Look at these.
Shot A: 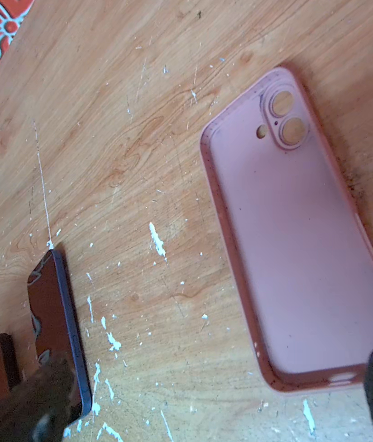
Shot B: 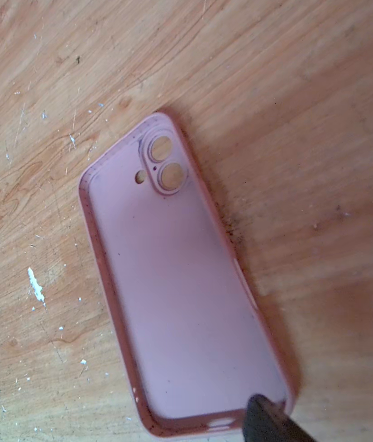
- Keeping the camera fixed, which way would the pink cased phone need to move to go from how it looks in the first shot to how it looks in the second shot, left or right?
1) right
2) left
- 2
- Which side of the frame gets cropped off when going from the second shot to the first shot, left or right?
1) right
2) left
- 1
